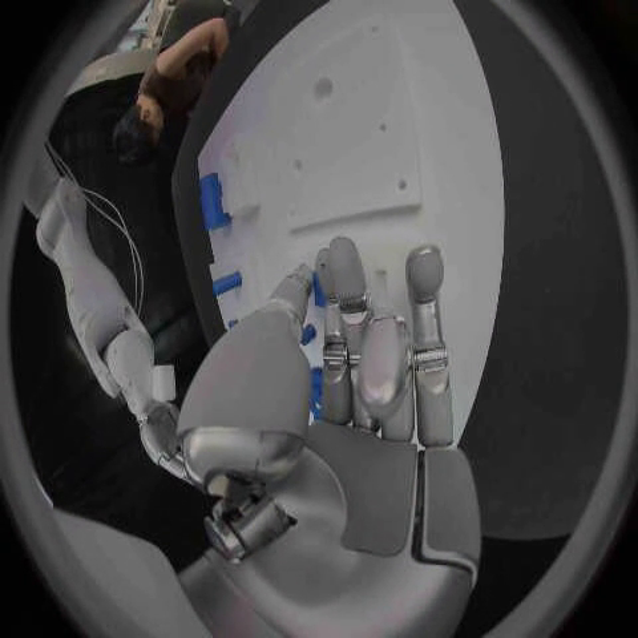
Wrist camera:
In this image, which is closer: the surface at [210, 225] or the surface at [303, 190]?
the surface at [303, 190]

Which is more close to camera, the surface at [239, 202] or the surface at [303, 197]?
the surface at [303, 197]

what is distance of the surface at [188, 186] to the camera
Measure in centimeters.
about 30.5 cm

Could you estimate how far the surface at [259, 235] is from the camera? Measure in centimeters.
about 18.6 cm

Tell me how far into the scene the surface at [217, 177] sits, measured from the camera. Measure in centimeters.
about 18.3 cm

